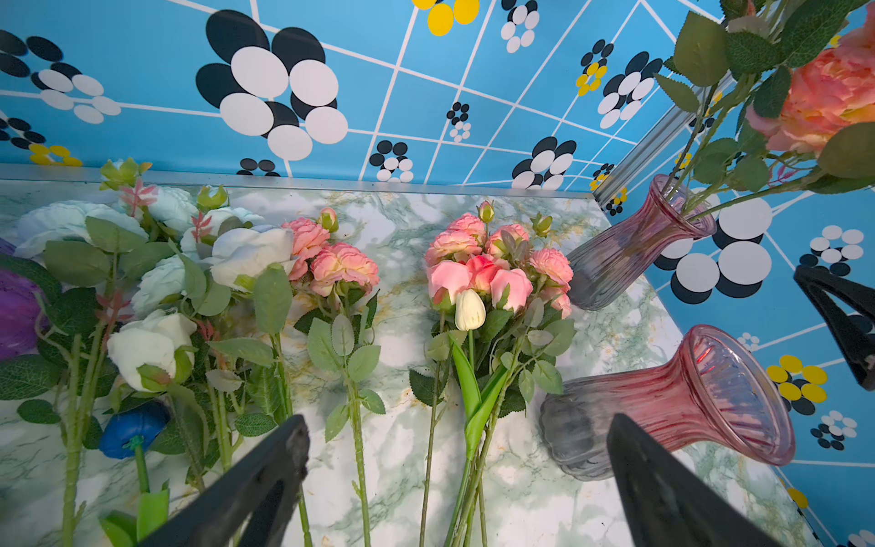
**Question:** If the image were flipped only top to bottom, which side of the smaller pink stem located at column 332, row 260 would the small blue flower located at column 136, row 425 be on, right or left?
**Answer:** left

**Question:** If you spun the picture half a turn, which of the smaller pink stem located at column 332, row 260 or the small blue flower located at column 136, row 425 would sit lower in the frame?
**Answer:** the smaller pink stem

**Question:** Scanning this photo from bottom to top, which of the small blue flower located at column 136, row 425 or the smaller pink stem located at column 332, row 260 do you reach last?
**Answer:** the smaller pink stem

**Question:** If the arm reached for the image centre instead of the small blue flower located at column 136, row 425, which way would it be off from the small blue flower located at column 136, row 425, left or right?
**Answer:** right

